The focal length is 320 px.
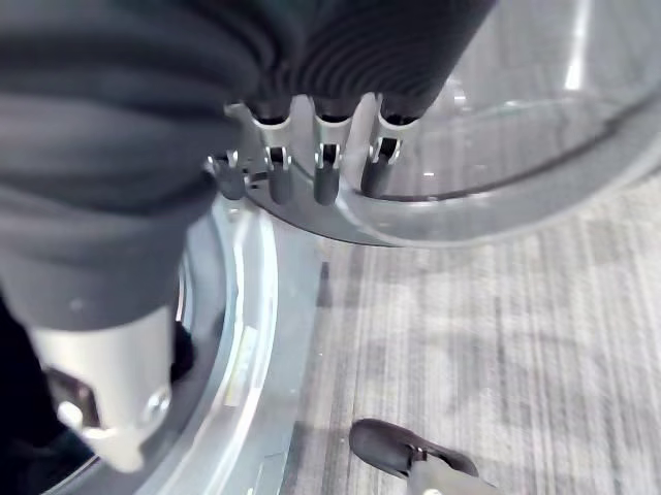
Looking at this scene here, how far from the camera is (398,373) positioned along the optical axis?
1.804 ft

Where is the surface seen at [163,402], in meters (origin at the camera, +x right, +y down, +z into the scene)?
(-0.059, 0.051, 0.120)

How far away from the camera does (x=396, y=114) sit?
0.422 feet

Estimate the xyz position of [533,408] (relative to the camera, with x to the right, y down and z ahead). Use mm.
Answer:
(321, 219, 496)

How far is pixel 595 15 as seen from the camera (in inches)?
9.68

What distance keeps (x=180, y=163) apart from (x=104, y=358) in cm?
6.1

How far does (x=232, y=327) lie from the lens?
316mm

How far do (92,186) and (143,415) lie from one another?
0.096 meters

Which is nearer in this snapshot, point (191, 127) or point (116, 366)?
point (191, 127)

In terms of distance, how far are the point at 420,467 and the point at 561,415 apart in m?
0.239

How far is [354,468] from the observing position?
1.701ft

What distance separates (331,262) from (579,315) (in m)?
0.430

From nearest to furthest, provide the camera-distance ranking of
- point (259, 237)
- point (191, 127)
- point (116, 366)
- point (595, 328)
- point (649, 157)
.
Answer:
1. point (191, 127)
2. point (116, 366)
3. point (649, 157)
4. point (259, 237)
5. point (595, 328)

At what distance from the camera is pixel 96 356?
0.291 ft

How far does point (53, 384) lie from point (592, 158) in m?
0.366

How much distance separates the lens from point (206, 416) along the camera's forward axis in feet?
0.926

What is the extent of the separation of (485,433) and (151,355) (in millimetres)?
551

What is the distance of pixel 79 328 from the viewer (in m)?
0.079

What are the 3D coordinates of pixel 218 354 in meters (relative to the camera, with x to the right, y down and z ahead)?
(-0.098, 0.083, 0.303)

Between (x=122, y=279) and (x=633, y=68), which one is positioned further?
(x=633, y=68)

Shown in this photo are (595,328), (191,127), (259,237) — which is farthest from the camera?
(595,328)

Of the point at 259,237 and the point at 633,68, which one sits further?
the point at 259,237

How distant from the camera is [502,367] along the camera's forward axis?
523 millimetres
